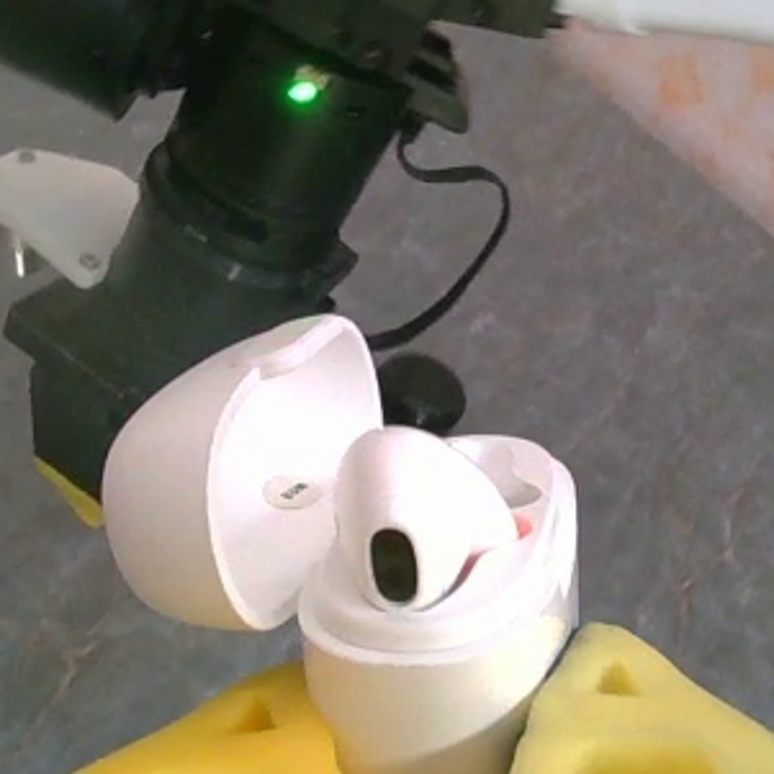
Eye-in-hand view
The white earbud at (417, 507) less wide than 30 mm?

yes

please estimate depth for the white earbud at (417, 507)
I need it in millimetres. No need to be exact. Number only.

75

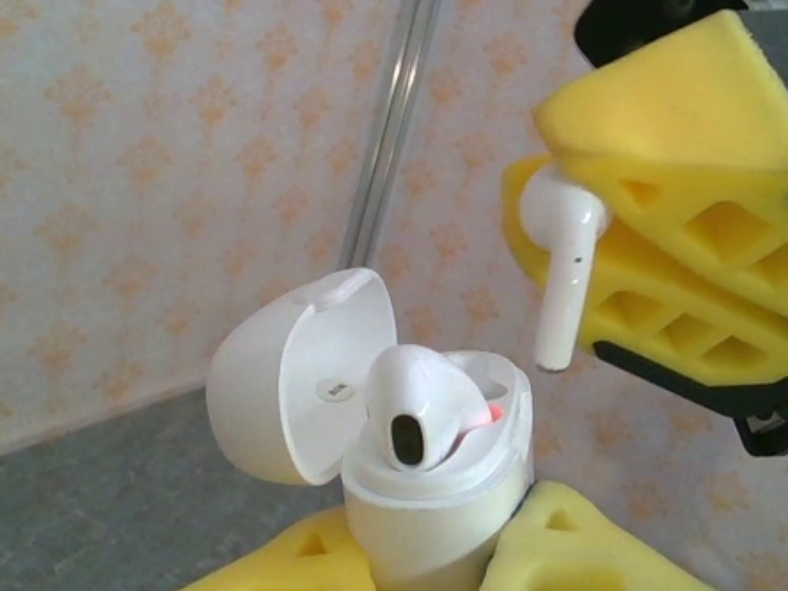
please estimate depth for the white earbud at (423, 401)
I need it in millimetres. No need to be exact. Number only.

74

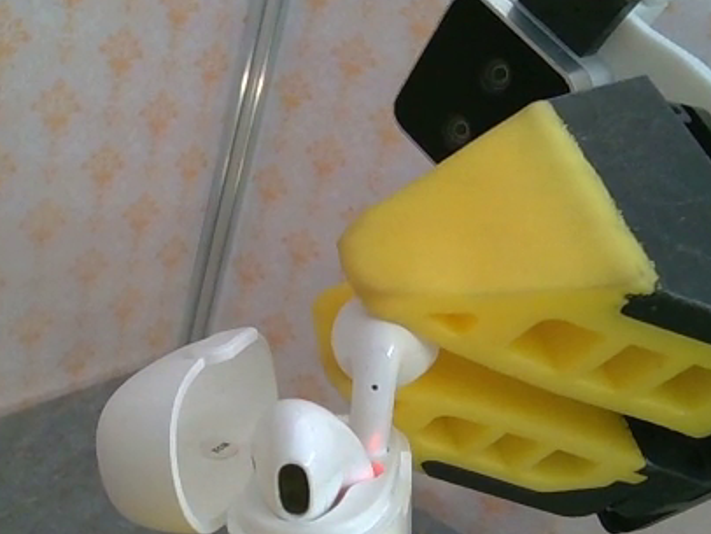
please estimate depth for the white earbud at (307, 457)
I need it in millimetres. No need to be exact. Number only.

73

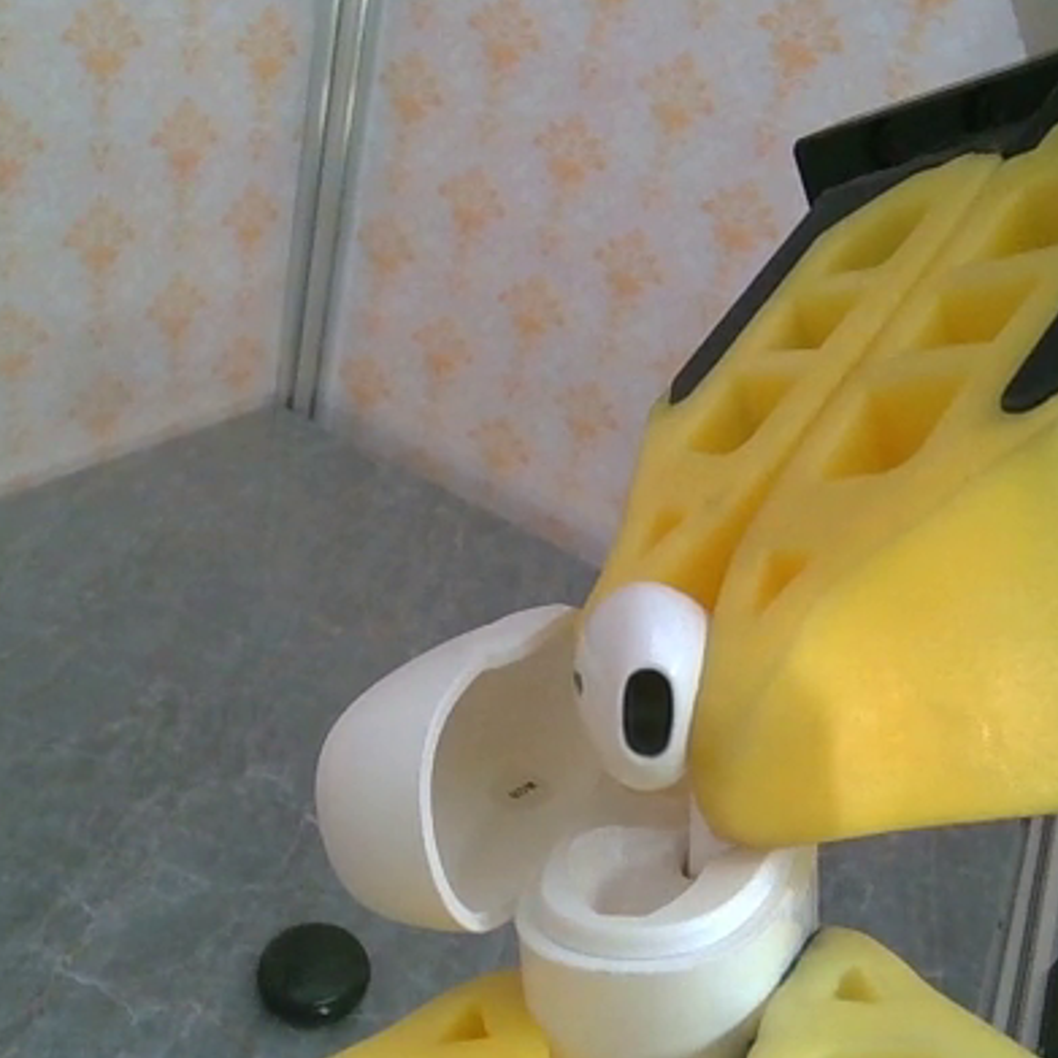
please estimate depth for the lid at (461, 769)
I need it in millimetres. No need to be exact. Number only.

86

